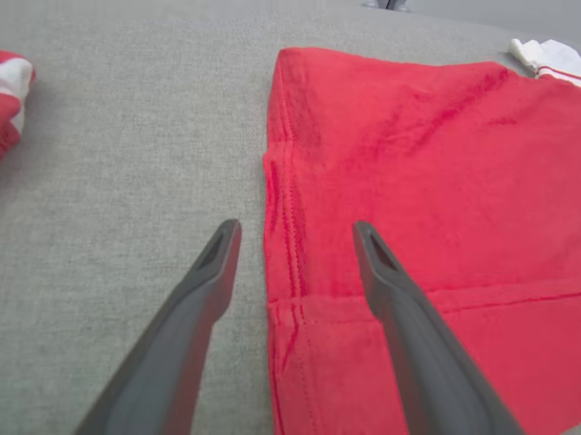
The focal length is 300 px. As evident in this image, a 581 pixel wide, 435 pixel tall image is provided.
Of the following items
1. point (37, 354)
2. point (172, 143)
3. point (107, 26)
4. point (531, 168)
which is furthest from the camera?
point (107, 26)

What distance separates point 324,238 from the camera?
157 millimetres

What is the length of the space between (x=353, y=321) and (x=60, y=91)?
8.89 inches

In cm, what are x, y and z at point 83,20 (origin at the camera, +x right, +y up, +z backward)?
(-16.7, 15.9, -23.4)

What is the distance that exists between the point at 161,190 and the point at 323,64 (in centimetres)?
14.5

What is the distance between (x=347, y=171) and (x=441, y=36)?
21.1 centimetres

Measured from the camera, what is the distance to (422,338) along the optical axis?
0.063 m

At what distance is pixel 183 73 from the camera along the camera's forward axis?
0.208 metres

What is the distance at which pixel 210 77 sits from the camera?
0.684 ft

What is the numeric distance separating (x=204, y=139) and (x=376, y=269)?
14.0 cm

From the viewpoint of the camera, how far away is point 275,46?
0.237 m

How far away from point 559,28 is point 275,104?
0.789 m

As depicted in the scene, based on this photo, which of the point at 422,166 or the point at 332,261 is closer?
the point at 332,261

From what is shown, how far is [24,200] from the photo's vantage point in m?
0.154

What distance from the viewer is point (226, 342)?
0.136 metres

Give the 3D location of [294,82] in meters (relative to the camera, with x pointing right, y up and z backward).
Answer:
(0.003, 0.093, -0.201)

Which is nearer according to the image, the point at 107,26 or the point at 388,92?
the point at 388,92

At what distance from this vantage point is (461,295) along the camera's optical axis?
6.17 inches

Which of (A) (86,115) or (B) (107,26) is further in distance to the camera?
(B) (107,26)

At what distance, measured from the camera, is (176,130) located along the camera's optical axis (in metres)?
0.183

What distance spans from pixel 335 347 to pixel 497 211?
0.135 meters

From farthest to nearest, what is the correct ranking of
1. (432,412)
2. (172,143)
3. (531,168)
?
(531,168) → (172,143) → (432,412)

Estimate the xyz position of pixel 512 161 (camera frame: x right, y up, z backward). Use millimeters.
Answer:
(160, 40, -202)
